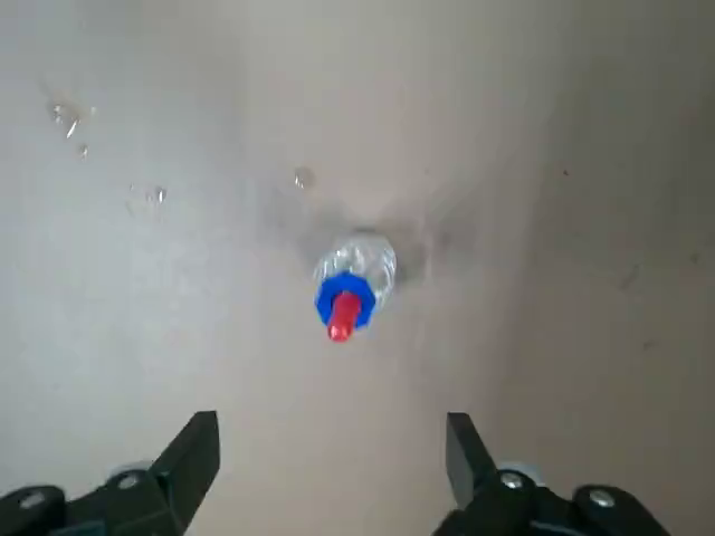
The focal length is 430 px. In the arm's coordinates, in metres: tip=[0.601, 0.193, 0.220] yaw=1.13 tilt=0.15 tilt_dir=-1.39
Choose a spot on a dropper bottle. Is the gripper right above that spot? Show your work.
Dropper bottle: at (352, 284)
Where the gripper would land: (366, 325)
Gap right in the picture ≈ -0.007 m
Gap up in the picture ≈ 0.025 m
Picture right, in the arm's axes = (cos(yaw), sin(yaw)) = (cos(1.13), sin(1.13)) = (0.427, 0.904)
Picture up, in the arm's axes = (-sin(yaw), cos(yaw)) = (-0.904, 0.427)
Move = gap right × picture right + gap up × picture up = -0.007 × (0.427, 0.904) + 0.025 × (-0.904, 0.427) = (-0.026, 0.004) m
New position = tip + move = (0.601, 0.193) + (-0.026, 0.004) = (0.575, 0.197) m
Distance to move = √((-0.026)² + 0.004²) = 0.026 m
Lined up (within 0.02 m)? 0.026 ≥ 0.02, so no
